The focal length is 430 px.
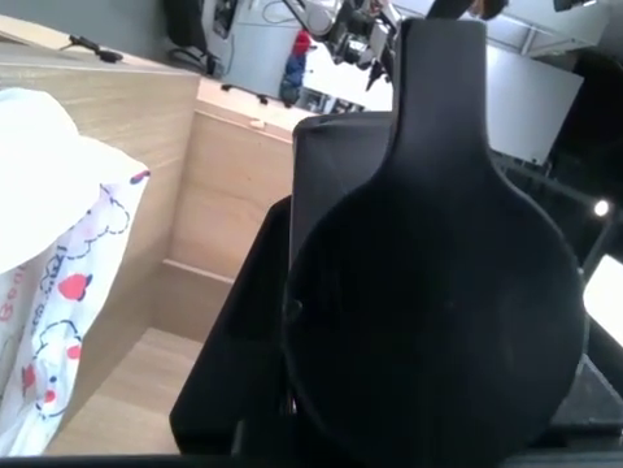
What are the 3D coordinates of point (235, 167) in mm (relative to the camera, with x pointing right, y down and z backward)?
(-129, -115, -731)

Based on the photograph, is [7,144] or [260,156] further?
[260,156]

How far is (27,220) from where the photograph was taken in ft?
0.840

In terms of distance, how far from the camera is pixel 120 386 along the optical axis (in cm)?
66.4

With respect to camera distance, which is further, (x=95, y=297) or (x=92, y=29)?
(x=92, y=29)

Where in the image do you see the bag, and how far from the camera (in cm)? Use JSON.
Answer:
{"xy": [4, 260], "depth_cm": 25.1}

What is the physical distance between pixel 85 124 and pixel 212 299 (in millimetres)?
429

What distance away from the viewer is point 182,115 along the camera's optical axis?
637 mm

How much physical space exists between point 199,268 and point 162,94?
13.21 inches

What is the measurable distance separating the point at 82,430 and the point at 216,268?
31.5 centimetres

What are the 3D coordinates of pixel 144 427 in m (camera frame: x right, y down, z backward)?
(-0.239, 0.277, -0.616)

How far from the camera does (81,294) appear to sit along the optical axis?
0.408 meters

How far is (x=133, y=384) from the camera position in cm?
67.7

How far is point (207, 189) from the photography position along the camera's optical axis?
0.744 m

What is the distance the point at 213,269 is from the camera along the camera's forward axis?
780 mm

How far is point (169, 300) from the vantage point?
78.2 centimetres

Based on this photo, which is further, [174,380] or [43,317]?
[174,380]

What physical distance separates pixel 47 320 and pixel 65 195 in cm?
19.6
